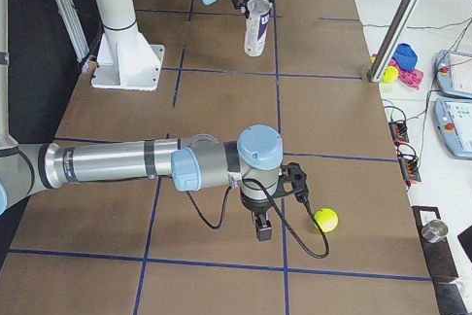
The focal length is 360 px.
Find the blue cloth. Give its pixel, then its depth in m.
(406, 57), 1.648 m
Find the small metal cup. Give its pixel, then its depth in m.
(436, 230), 1.082 m
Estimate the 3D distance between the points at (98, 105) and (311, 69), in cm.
86.7
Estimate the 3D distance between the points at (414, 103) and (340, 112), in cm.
40.9
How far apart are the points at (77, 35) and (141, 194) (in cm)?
67.4
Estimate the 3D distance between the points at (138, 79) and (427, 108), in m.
1.20
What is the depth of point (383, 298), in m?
0.96
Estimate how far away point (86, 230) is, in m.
1.07
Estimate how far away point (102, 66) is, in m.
1.46
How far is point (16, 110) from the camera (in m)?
1.17
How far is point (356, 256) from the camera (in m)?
1.03
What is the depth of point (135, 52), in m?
1.37
